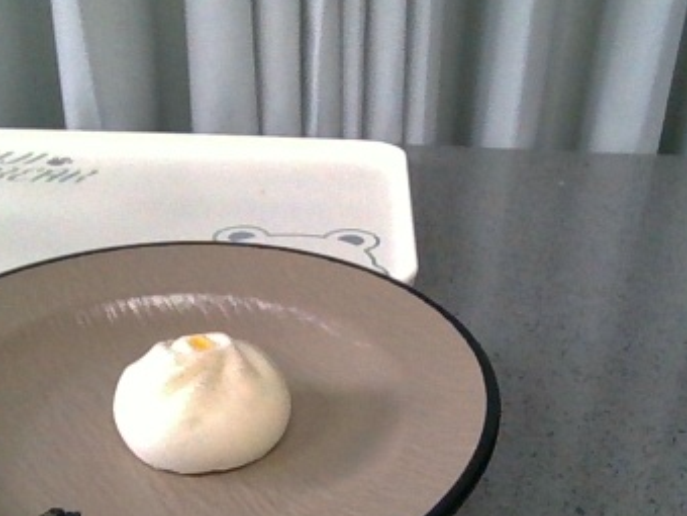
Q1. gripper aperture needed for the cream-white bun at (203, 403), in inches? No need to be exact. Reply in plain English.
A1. The cream-white bun at (203, 403) is approximately 2 inches in width.

